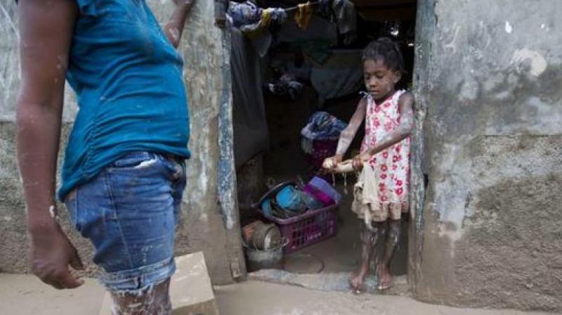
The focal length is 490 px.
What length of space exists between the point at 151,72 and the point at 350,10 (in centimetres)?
406

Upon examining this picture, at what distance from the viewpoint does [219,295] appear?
2.96 m

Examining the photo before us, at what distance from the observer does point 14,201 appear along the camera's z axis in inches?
121

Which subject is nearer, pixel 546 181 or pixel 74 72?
pixel 74 72

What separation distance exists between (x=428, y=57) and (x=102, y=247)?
1980 mm

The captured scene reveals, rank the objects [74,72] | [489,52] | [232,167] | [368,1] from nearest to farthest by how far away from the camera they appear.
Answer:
[74,72], [489,52], [232,167], [368,1]

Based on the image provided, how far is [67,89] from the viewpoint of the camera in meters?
2.84

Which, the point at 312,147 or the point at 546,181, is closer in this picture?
the point at 546,181

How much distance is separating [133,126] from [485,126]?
1980 millimetres

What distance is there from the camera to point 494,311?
2.79m

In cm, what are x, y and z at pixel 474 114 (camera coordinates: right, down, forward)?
(103, -23, 260)

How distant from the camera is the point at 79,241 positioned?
122 inches

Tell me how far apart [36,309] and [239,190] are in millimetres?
2231

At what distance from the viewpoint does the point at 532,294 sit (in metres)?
2.76

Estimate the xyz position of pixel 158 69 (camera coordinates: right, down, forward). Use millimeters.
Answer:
(-337, -242, 1348)

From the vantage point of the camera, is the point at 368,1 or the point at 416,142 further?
the point at 368,1

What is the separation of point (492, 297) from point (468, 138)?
940mm

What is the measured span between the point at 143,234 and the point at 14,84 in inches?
82.4

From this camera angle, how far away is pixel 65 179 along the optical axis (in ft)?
4.32

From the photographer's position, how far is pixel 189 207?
296 cm

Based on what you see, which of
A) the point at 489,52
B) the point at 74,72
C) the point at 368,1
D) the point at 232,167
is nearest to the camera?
the point at 74,72

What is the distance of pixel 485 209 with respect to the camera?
2.69 metres

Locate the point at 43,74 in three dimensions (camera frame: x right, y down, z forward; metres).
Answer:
(-0.56, -0.19, 1.16)
